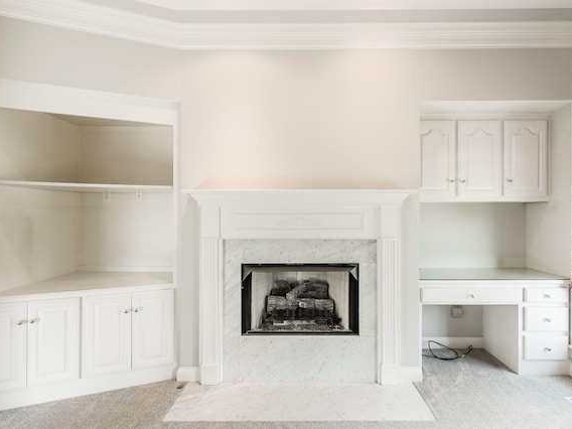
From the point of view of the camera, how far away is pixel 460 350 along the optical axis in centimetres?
309

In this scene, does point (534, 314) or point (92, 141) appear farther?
point (92, 141)

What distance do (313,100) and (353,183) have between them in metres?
0.76

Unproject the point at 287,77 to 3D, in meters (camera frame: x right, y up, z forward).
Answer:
(0.02, 1.13, 2.64)

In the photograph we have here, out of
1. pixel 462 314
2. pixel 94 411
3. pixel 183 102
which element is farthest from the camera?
pixel 462 314

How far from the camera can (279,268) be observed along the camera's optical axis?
8.46 feet

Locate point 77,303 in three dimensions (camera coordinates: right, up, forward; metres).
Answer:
(-1.56, -0.67, 2.45)

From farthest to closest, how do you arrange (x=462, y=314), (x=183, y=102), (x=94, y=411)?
(x=462, y=314) → (x=183, y=102) → (x=94, y=411)

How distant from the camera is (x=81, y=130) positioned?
319 cm

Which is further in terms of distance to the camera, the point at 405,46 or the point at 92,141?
the point at 92,141

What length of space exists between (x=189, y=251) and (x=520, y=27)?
3203 mm

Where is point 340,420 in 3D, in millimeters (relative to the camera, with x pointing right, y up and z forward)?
(359, -1336, 2073)

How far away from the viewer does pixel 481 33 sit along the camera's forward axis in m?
2.53

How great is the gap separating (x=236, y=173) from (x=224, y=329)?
1255 mm

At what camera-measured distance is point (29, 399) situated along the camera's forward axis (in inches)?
92.1

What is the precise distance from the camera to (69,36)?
2472mm

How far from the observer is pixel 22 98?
7.97 feet

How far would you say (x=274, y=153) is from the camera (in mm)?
2641

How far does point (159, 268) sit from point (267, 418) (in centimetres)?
172

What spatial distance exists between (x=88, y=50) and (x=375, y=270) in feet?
9.18

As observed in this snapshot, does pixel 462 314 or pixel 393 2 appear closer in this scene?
pixel 393 2

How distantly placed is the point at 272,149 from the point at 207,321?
1472 mm

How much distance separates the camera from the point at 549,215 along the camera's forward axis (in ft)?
9.32
